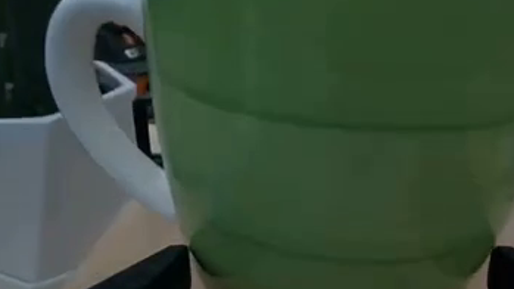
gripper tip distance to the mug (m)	0.06
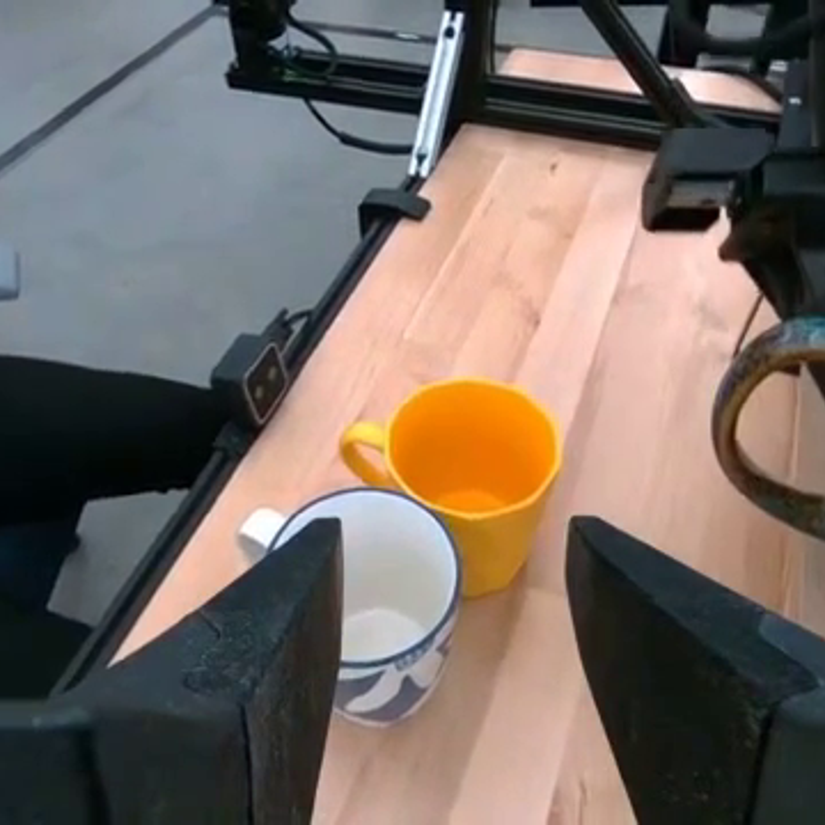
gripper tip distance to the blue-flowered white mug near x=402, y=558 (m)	0.22
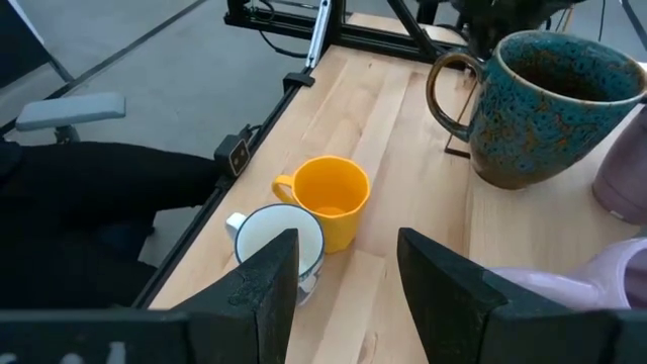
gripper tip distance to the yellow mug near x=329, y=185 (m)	0.31
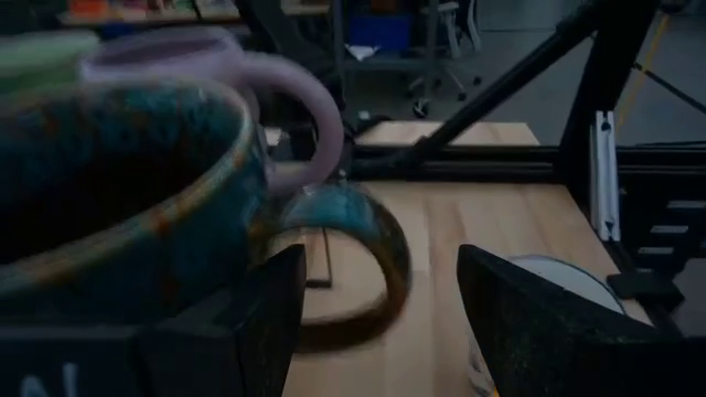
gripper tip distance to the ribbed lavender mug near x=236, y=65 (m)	0.14
